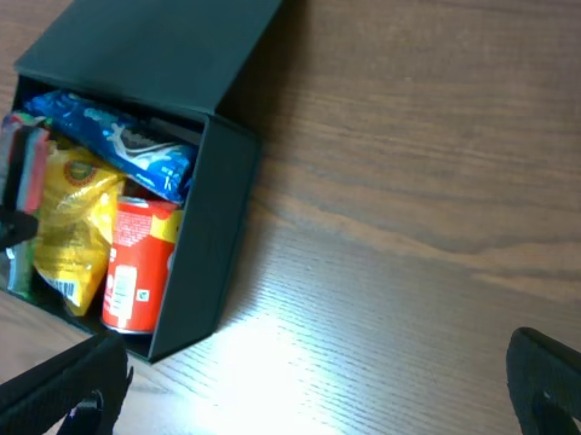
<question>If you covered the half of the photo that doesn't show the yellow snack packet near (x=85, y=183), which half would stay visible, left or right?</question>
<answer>left</answer>
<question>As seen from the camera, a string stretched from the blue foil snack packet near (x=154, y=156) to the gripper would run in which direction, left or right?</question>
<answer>right</answer>
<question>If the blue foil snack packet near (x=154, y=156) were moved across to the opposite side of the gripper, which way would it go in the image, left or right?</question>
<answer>right</answer>
